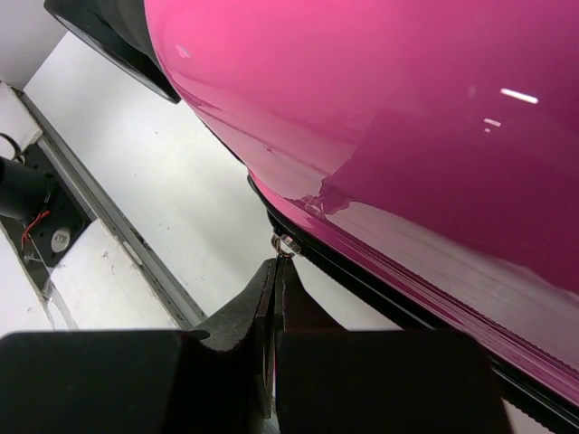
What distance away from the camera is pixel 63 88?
51.9 cm

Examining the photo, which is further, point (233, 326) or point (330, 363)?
point (233, 326)

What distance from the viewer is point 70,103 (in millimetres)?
498

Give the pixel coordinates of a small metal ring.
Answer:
(286, 243)

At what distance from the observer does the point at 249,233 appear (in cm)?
31.0

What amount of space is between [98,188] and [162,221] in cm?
12.1

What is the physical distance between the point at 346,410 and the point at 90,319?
0.395 metres

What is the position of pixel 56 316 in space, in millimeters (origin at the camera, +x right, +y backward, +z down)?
(-250, -377, 104)

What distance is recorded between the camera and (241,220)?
1.043 feet

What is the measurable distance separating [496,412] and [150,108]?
455mm

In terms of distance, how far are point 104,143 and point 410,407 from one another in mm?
486

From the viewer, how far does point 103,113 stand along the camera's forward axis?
1.500ft

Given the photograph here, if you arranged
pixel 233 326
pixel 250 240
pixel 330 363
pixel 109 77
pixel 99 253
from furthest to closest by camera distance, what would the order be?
pixel 109 77
pixel 99 253
pixel 250 240
pixel 233 326
pixel 330 363

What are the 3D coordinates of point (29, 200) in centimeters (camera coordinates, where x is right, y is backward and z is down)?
(-30.7, -41.4, -2.3)

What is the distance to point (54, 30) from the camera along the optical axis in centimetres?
57.4

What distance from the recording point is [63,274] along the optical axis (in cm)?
39.4

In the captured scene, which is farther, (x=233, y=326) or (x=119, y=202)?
(x=119, y=202)

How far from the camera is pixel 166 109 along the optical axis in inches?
15.99
